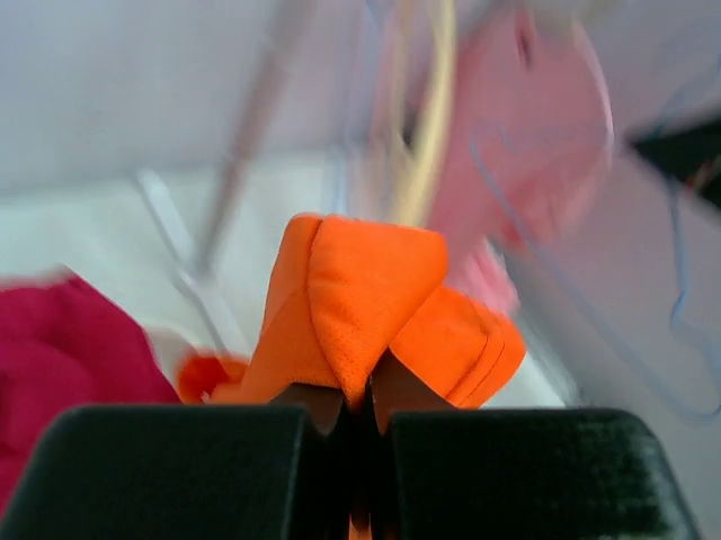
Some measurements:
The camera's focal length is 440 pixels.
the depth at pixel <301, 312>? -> about 4.3 in
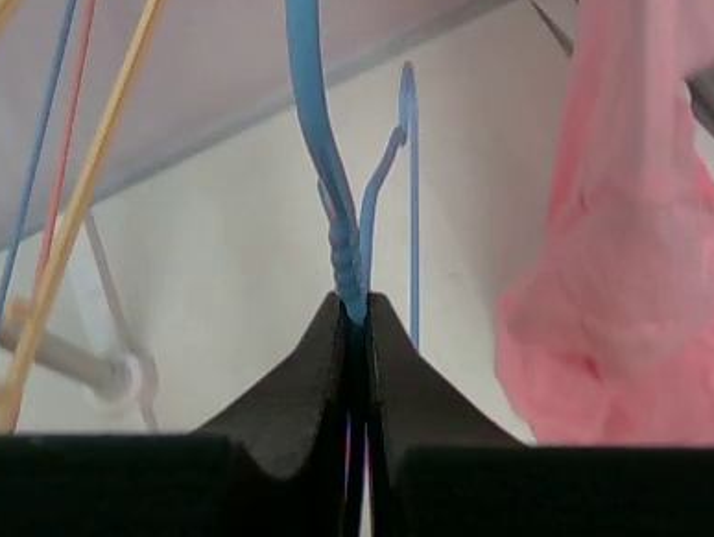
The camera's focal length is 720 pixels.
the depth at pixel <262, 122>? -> about 27.9 in
